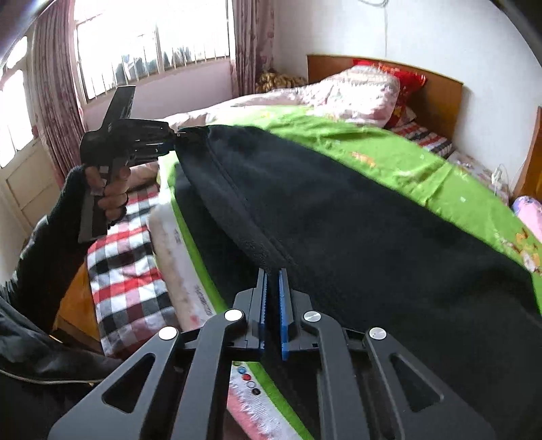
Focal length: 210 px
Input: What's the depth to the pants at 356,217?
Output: 204 millimeters
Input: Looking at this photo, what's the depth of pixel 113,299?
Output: 338 millimeters
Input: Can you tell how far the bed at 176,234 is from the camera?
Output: 220 millimeters
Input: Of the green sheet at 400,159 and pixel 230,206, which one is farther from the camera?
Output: the green sheet at 400,159
